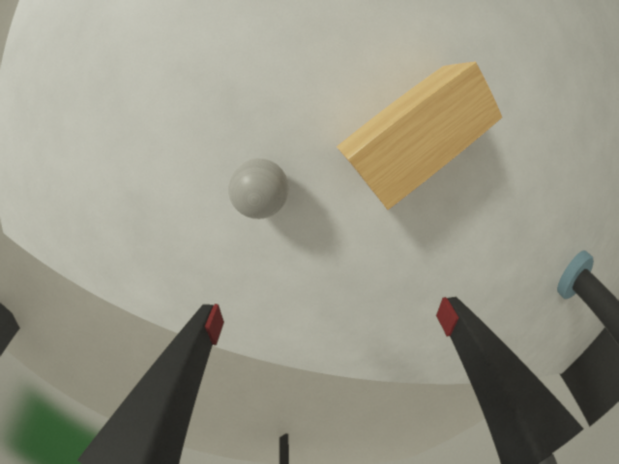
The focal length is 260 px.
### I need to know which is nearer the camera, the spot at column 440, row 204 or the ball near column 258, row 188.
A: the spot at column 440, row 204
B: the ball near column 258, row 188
B

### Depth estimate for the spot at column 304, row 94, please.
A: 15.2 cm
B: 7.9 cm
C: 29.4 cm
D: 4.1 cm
A

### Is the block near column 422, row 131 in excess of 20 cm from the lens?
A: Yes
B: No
B

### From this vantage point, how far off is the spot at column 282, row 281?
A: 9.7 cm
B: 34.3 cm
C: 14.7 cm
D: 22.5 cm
D

